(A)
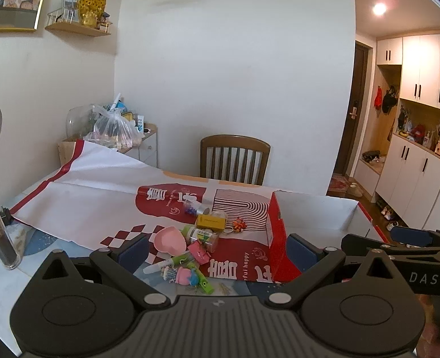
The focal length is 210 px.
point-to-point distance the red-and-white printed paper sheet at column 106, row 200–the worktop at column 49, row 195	25 cm
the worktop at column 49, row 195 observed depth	59 cm
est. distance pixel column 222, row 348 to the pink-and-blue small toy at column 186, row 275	37 cm
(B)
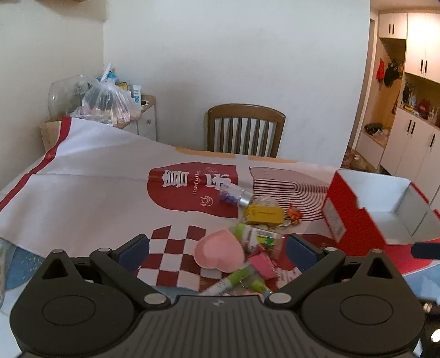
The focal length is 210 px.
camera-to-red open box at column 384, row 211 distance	45 cm
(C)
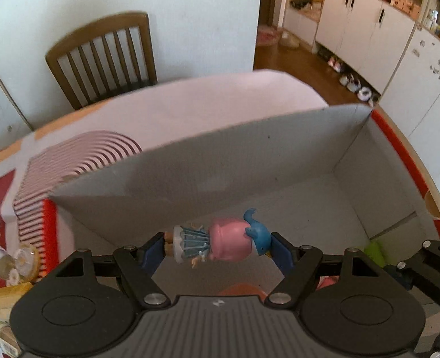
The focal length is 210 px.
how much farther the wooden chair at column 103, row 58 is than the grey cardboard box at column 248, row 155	56 cm
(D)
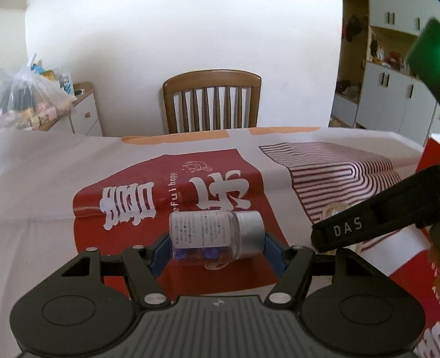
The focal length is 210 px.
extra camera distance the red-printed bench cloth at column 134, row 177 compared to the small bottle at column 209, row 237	11 cm
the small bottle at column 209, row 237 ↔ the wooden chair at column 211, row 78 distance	88 cm
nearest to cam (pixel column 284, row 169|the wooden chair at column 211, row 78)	Pixel column 284, row 169
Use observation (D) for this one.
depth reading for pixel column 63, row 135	35 cm
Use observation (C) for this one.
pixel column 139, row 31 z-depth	67 cm
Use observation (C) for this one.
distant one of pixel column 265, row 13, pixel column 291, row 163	Pixel column 265, row 13
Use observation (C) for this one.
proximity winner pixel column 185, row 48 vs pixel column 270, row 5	Pixel column 185, row 48
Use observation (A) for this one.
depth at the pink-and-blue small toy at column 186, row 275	38 cm
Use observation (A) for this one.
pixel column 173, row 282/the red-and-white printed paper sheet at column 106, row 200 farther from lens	The red-and-white printed paper sheet at column 106, row 200
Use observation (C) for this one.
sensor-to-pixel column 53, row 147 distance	26 cm
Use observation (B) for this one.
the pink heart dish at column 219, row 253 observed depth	31 cm
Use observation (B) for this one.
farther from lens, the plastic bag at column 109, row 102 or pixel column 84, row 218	The plastic bag at column 109, row 102
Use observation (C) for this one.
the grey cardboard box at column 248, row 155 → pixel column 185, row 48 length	94 cm
